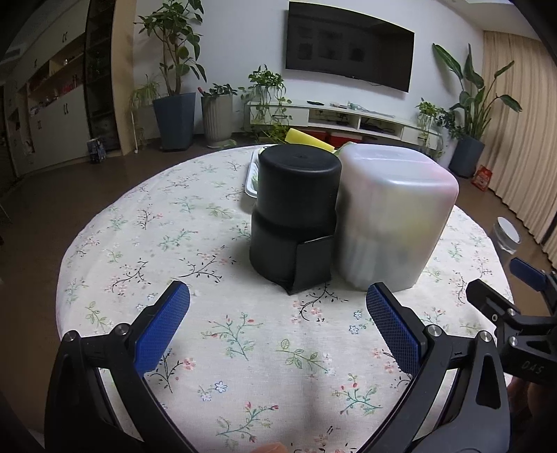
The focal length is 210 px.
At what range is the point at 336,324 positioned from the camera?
167 mm

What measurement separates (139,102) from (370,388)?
2.451 meters

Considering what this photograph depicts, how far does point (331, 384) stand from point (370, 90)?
2.354 metres

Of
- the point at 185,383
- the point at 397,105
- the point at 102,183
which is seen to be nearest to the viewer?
the point at 185,383

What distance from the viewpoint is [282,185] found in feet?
0.500

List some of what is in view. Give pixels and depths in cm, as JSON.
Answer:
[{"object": "frosted translucent bin", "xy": [393, 216], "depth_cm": 14.2}, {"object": "round table", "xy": [174, 244], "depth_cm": 23.2}, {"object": "black cylindrical container", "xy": [296, 216], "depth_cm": 16.3}]

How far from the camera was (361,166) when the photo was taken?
15.0 centimetres

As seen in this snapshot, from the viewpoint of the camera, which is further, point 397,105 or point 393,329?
point 397,105

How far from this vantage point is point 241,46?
1.471 meters

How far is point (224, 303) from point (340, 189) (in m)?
0.141

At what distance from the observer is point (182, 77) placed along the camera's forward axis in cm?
154.4

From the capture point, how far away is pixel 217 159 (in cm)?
43.9

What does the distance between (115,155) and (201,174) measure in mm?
2267

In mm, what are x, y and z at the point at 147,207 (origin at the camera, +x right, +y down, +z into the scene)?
(-198, -23, 287)

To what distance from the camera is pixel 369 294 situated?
105 mm

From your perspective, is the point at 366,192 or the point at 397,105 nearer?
the point at 366,192

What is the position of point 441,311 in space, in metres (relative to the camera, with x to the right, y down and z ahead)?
(0.177, 0.095, 0.166)

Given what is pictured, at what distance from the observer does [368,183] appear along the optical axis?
5.57 inches
